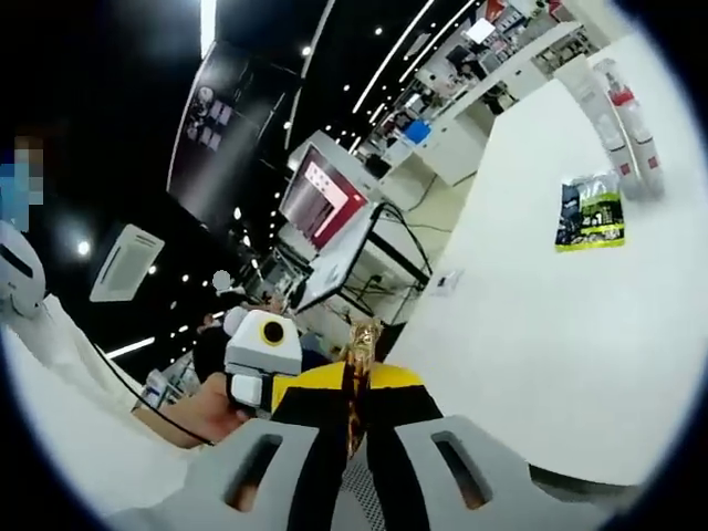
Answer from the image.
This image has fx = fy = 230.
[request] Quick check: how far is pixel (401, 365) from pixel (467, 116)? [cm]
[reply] 300.6
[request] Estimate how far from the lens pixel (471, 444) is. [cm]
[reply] 4.4
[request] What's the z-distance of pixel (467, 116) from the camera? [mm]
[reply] 2254
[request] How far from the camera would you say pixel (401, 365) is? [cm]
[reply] 39.1
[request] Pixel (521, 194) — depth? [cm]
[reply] 38.5
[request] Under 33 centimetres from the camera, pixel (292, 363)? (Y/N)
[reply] Y
